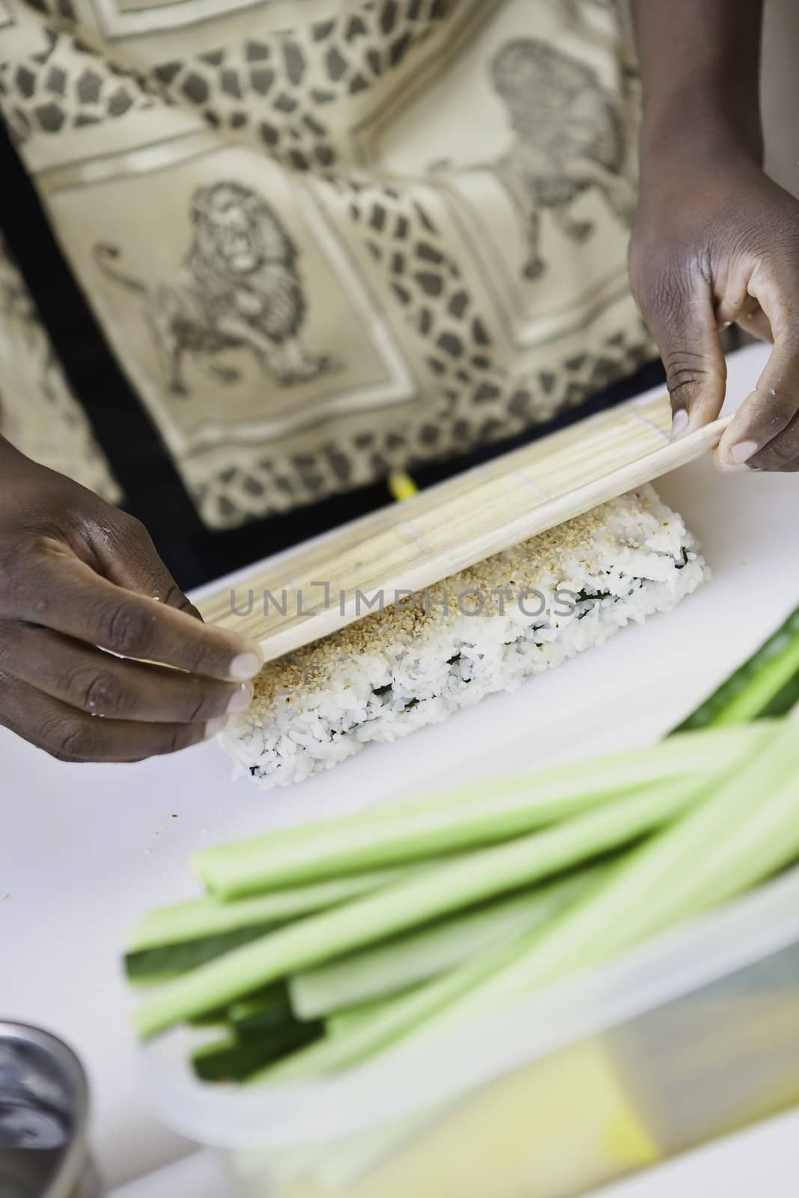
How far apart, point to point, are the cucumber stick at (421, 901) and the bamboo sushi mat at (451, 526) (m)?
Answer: The distance separating the cucumber stick at (421, 901) and the bamboo sushi mat at (451, 526) is roughly 0.228 m.
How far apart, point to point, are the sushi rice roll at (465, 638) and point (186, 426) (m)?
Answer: The distance separating the sushi rice roll at (465, 638) and point (186, 426) is roughly 0.281 m.
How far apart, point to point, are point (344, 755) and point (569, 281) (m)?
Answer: The distance separating point (344, 755) and point (569, 281) is roughly 0.323 m.
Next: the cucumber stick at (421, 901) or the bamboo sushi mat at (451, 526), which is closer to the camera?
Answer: Out of the cucumber stick at (421, 901) and the bamboo sushi mat at (451, 526), closest to the camera is the cucumber stick.
